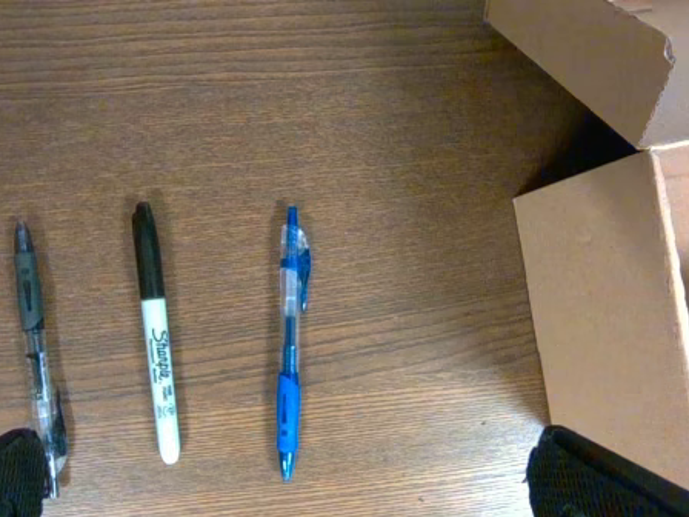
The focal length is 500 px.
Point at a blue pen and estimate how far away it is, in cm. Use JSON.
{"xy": [297, 259], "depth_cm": 26.5}
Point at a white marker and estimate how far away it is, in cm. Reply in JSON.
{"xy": [143, 222], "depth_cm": 26.0}
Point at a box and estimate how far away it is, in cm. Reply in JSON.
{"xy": [655, 233], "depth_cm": 18.2}
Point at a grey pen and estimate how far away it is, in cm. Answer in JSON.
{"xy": [46, 406], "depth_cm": 25.8}
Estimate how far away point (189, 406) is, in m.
0.268
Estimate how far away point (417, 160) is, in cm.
27.7
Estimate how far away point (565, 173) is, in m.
0.281
